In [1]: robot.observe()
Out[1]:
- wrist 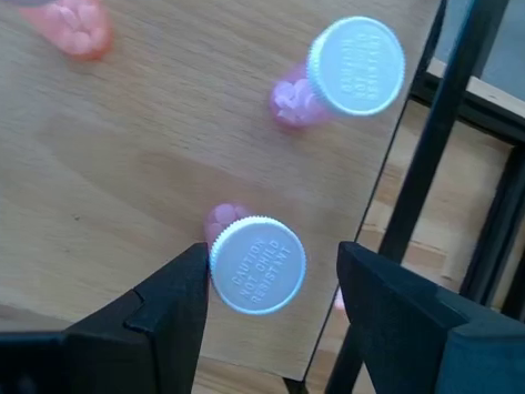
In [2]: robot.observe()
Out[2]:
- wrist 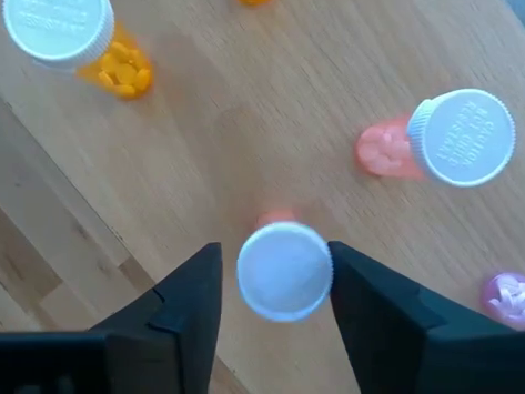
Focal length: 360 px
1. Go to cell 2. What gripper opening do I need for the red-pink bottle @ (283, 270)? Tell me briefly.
Probably around 26mm.
